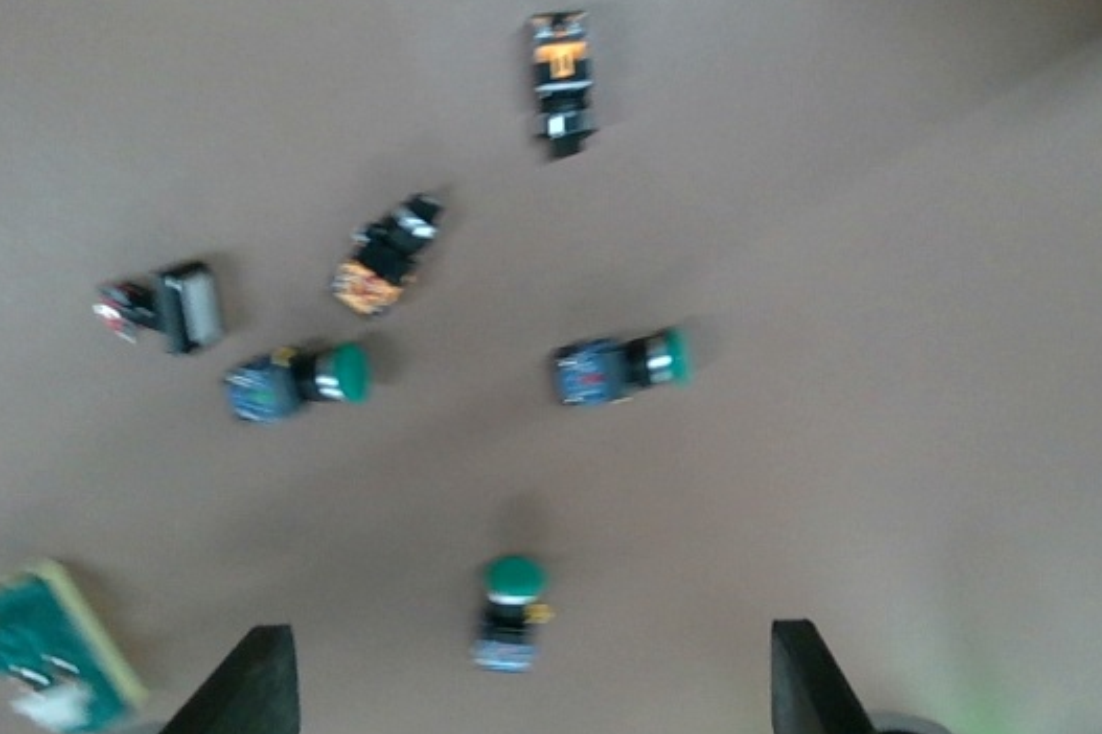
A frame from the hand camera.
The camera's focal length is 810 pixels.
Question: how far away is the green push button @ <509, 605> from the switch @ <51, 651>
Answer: ~29.5 centimetres

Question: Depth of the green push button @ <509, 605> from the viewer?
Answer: ~54.6 centimetres

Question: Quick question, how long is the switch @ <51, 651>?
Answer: ~12.2 centimetres

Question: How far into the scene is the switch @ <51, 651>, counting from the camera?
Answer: ~51.7 centimetres

